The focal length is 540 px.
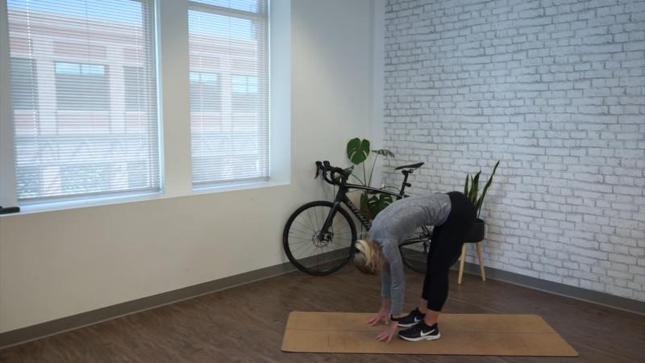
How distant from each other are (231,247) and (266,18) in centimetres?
226

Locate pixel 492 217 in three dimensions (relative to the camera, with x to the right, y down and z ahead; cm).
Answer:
(163, 35, 516)

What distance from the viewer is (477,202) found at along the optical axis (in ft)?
16.7

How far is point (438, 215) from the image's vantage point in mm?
3512

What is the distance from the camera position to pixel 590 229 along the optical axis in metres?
4.53

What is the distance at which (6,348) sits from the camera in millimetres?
3518

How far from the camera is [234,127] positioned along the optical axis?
201 inches

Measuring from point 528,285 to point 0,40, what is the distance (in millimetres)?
4649

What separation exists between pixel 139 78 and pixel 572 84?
142 inches

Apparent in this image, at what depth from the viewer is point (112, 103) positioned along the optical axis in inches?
165

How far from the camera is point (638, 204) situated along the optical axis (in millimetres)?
4262

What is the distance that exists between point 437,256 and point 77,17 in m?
3.11

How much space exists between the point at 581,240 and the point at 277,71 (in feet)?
10.4

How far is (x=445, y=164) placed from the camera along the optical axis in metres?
5.50

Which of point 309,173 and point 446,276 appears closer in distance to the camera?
point 446,276

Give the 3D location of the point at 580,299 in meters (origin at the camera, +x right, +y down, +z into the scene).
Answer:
(2.22, 1.02, 4.61)

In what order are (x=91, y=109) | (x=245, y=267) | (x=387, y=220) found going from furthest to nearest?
(x=245, y=267), (x=91, y=109), (x=387, y=220)

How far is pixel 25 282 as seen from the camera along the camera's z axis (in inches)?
141

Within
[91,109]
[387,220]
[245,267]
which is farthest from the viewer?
[245,267]

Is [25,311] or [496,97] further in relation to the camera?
[496,97]

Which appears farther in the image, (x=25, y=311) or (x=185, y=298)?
(x=185, y=298)

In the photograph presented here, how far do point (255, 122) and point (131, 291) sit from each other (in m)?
2.03

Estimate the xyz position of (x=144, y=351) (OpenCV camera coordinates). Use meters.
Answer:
(-1.17, 1.12, 3.52)
